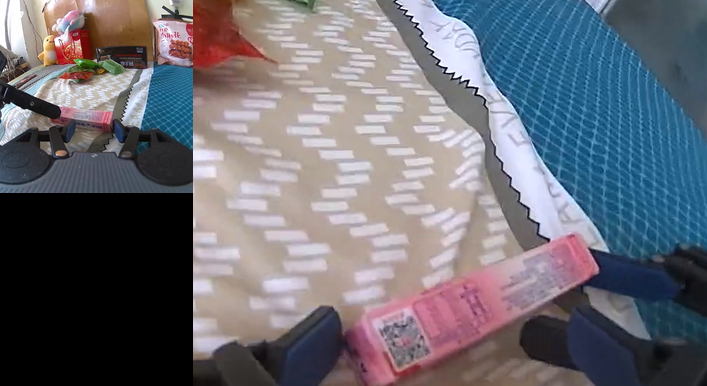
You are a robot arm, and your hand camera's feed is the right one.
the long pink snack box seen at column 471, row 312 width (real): 2.2 cm
